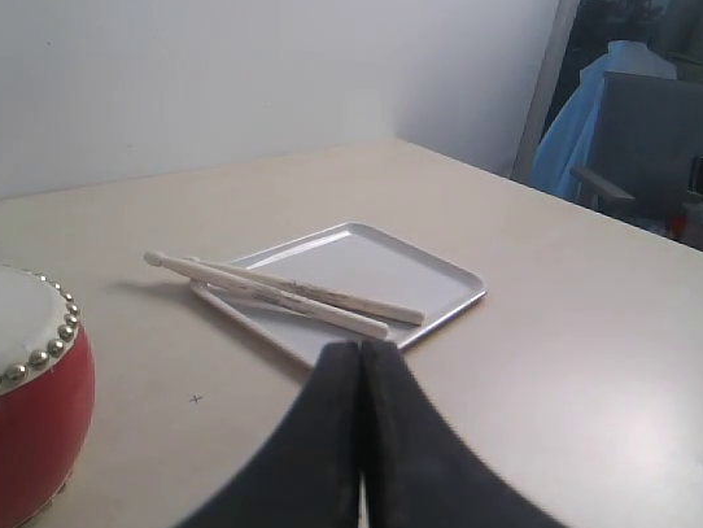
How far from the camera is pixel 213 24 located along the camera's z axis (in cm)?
77.7

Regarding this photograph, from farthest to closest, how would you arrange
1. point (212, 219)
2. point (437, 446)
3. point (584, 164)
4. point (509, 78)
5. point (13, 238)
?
point (584, 164)
point (509, 78)
point (212, 219)
point (13, 238)
point (437, 446)

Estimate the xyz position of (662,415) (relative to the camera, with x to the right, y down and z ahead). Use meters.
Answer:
(0.246, 0.119, 0.520)

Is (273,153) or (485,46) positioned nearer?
(273,153)

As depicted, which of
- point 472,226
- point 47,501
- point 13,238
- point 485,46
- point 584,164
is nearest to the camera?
point 47,501

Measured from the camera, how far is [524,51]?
4.571 feet

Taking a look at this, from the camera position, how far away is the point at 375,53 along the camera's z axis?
1.026 meters

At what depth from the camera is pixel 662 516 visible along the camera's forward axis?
0.423m

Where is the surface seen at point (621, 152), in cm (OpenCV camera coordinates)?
(69.0, -28.5, 162.0)

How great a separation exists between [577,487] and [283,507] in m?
0.414

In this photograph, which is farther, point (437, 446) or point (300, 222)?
point (300, 222)

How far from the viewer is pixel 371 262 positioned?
678 mm

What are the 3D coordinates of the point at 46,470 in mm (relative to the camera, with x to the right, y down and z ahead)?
(-149, 100, 323)

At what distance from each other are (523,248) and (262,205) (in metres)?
0.325

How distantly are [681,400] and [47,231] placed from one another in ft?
1.962

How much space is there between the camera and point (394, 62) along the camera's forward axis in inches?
42.24

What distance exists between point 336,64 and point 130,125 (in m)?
0.352

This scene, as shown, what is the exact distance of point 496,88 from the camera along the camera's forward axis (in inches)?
54.00

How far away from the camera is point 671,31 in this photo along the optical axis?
2786 mm

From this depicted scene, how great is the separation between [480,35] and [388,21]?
11.62 inches

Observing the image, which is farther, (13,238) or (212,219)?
(212,219)

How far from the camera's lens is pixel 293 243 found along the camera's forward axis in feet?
2.225

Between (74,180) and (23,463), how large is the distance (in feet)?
1.630
